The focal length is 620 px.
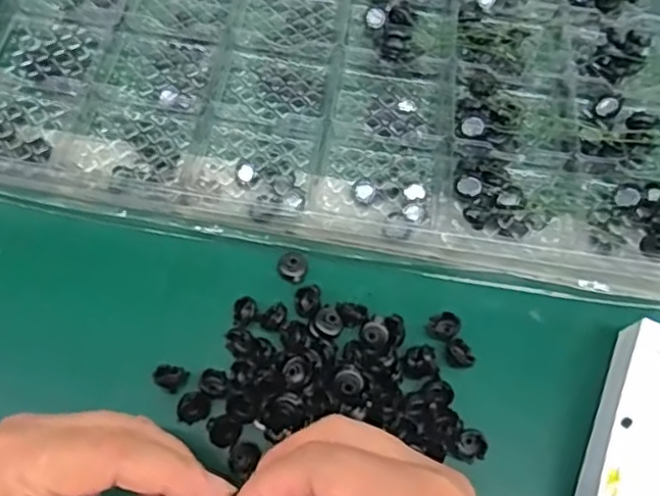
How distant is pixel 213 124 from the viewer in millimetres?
362

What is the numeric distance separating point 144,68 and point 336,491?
28.4 centimetres

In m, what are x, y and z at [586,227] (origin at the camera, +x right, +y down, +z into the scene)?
(0.140, -0.012, 0.354)

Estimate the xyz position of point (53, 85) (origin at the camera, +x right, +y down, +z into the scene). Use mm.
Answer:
(-168, -99, 364)

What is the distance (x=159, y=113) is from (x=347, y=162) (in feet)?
0.381

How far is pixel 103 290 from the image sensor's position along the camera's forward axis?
33.9cm

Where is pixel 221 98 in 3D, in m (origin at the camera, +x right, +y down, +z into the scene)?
(-0.066, -0.091, 0.368)

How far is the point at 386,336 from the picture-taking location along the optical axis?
330mm

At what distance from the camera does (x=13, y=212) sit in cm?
34.3

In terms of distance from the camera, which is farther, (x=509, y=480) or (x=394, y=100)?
(x=394, y=100)

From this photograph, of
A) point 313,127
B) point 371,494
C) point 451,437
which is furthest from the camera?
point 313,127

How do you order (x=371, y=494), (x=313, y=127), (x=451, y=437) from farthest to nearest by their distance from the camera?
(x=313, y=127) > (x=451, y=437) > (x=371, y=494)

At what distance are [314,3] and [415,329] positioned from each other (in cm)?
23.2

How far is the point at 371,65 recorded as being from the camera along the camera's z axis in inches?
15.53

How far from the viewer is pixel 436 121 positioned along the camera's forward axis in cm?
38.4

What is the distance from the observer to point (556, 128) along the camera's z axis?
37.9 cm

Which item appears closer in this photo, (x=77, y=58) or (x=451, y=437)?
(x=451, y=437)

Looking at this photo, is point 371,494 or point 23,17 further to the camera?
point 23,17

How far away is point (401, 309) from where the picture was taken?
349 mm

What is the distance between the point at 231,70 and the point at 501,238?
189 mm

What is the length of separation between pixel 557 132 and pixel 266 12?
20.1 cm

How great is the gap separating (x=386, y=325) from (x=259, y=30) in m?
0.209

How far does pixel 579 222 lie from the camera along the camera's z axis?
0.355m
